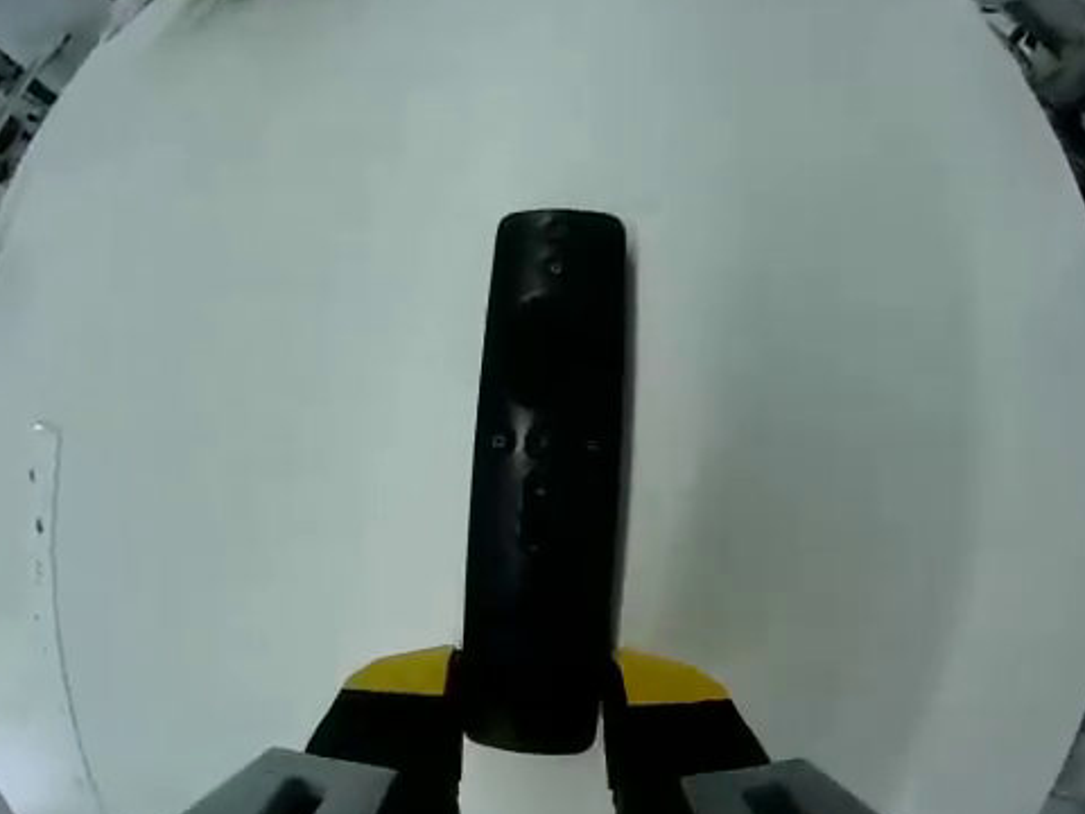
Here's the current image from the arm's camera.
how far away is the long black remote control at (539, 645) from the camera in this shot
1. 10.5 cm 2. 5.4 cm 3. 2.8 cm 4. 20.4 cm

1

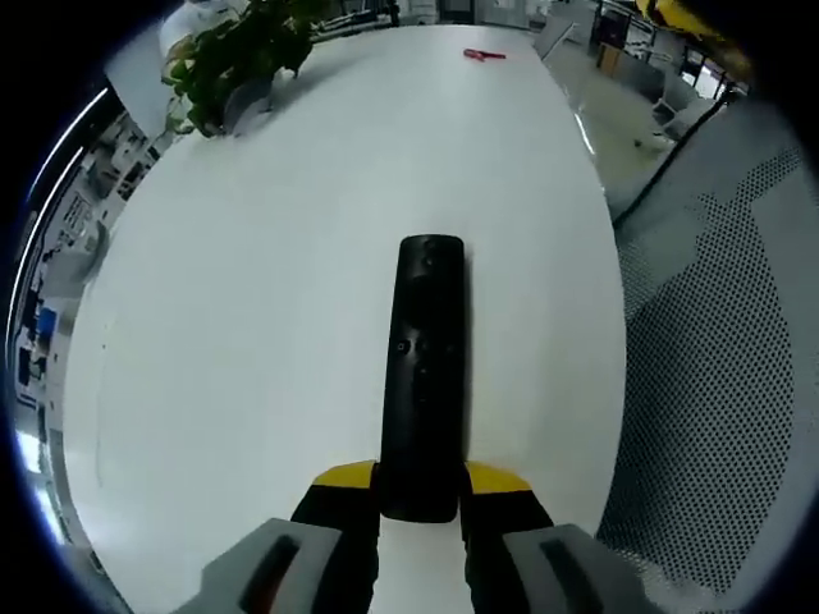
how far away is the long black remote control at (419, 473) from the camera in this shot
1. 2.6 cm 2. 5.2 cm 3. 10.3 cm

3

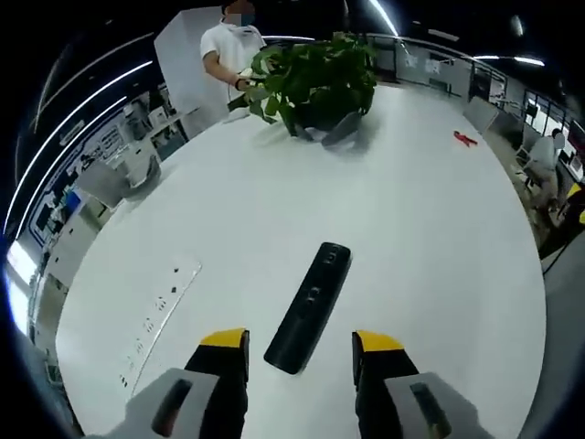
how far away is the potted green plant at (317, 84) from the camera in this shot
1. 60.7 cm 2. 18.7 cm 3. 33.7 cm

3

